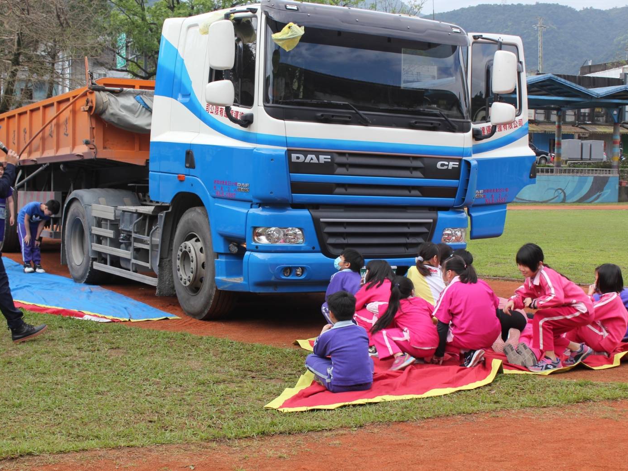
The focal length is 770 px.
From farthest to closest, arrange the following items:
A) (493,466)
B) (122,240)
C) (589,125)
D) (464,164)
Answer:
(589,125) > (122,240) > (464,164) > (493,466)

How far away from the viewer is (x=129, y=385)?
232 inches

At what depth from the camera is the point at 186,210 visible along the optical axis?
9054 millimetres

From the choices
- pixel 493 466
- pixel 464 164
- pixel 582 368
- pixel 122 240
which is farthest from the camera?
pixel 122 240

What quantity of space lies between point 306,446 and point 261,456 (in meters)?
0.31

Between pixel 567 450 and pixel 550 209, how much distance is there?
104 ft

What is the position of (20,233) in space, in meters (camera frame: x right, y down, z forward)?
(-4.84, -0.04, 12.78)

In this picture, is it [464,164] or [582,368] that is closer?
[582,368]

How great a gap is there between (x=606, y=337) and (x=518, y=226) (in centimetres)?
1826

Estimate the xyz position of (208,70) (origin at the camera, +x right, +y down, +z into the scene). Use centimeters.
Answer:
(-113, -176, 827)

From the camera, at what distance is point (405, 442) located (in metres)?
4.62

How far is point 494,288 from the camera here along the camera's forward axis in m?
11.4

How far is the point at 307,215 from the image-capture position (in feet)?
25.4

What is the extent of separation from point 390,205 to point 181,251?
2.51m

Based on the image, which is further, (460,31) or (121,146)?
(121,146)

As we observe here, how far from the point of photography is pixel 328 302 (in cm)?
584

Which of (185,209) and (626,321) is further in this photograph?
(185,209)

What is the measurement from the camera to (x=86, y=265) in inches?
446

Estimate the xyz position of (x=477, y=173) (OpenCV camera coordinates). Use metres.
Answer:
(1.99, -0.75, 9.32)

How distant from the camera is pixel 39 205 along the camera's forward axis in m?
12.7

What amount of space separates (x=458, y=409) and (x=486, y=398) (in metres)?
0.39

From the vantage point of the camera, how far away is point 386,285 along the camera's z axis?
6.95 m

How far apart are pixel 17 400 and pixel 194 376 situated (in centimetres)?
134
